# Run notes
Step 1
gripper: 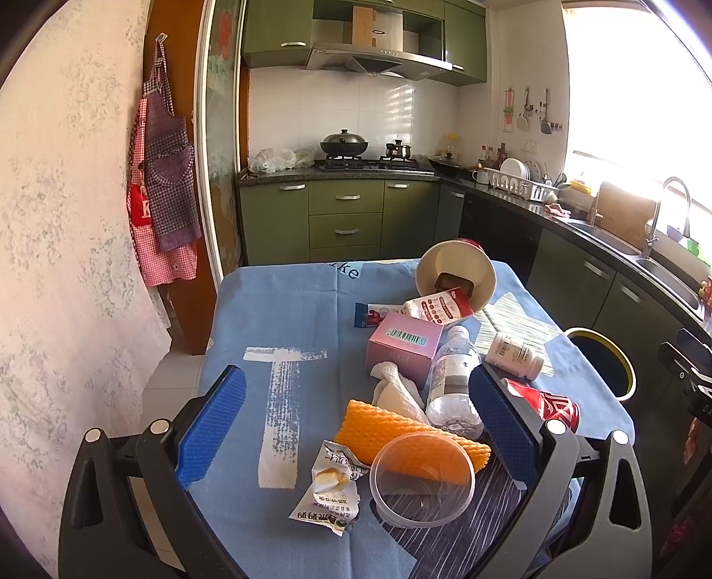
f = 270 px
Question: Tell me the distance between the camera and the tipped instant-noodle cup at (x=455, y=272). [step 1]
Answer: 49.9 centimeters

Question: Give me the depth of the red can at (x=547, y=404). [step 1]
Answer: 22.8 centimeters

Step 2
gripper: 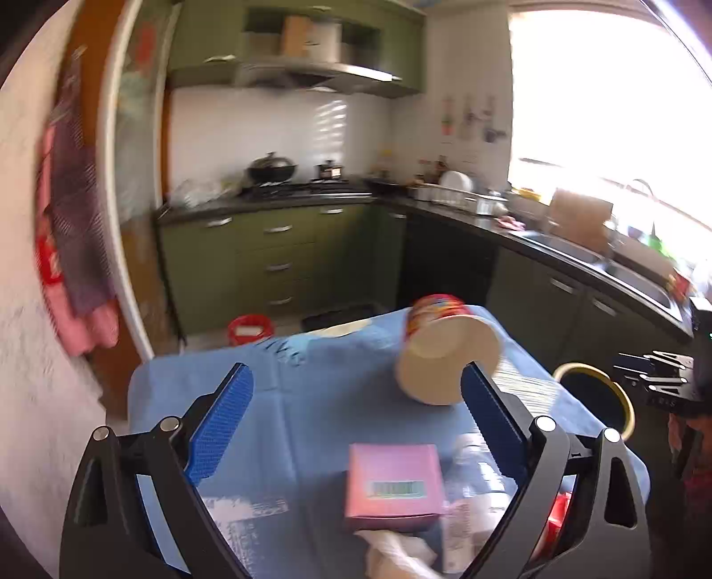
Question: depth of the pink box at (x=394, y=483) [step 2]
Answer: 18.4 centimeters

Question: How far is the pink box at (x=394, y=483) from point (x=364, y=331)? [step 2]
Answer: 27.3 centimeters

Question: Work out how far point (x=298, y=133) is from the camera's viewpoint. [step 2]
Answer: 169.7 centimeters

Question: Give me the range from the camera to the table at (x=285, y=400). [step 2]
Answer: 32.4 centimeters

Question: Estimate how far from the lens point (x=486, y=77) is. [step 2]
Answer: 119.2 centimeters

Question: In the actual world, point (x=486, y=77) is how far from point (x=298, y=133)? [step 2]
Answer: 137.1 centimeters

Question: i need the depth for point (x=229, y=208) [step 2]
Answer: 124.2 centimeters

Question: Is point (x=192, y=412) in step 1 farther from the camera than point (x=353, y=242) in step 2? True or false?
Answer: false

